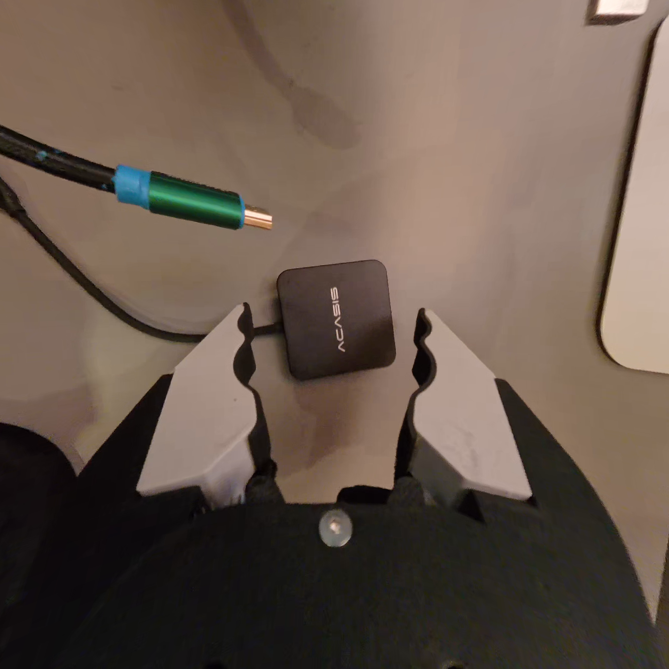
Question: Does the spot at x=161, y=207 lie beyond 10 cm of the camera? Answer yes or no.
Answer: no

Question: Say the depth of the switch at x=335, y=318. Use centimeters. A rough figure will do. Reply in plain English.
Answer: Relative to the camera, the switch at x=335, y=318 sits at a depth of 15 cm.

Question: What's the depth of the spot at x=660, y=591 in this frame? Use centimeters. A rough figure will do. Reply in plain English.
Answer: The camera sees the spot at x=660, y=591 at a depth of 20 cm.

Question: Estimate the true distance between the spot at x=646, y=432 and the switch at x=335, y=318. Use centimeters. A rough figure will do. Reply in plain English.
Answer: Measured in 3D, the distance from the spot at x=646, y=432 to the switch at x=335, y=318 is 23 cm.

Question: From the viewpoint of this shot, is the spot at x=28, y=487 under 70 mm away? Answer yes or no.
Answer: no

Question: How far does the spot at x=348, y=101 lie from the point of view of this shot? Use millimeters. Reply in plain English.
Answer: Measured from the camera, the spot at x=348, y=101 is 158 mm away.

